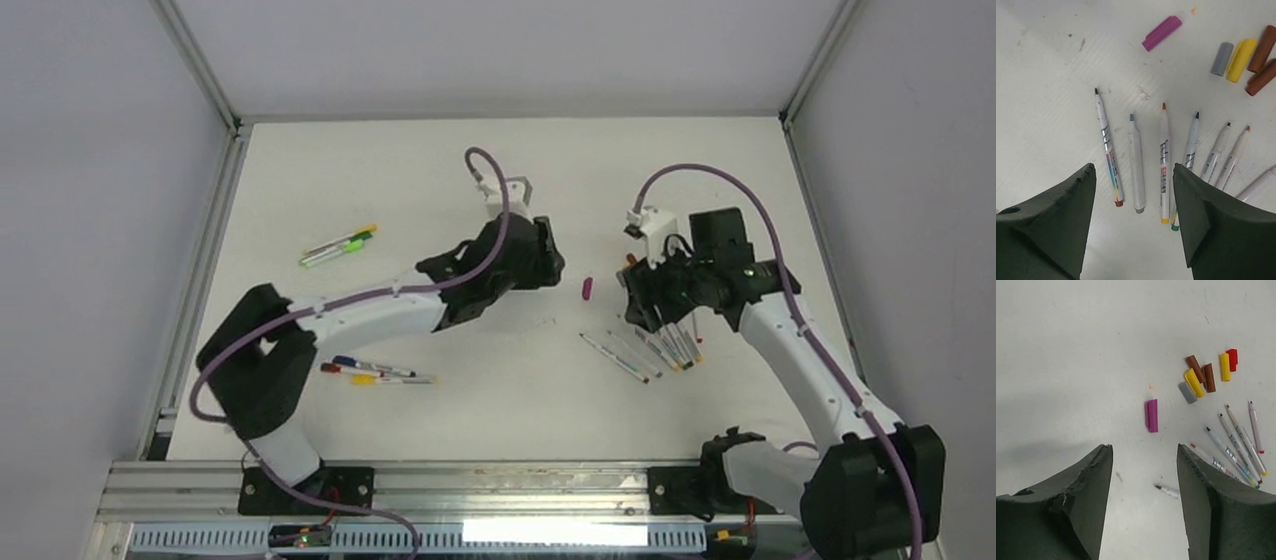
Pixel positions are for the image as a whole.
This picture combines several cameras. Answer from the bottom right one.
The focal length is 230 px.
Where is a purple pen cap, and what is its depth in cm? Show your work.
Pixel: (1151, 415)
Edge pixels: (1151, 399), (1151, 432)
Size in the image = 432 − 399 = 33 px
True size ≈ 4.0 cm
Distance from the camera = focal length × true size ÷ size in the image = 230 × 4.0 ÷ 33 = 27.9 cm
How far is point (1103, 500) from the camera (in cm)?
12.2
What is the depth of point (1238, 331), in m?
0.376
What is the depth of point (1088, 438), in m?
0.256
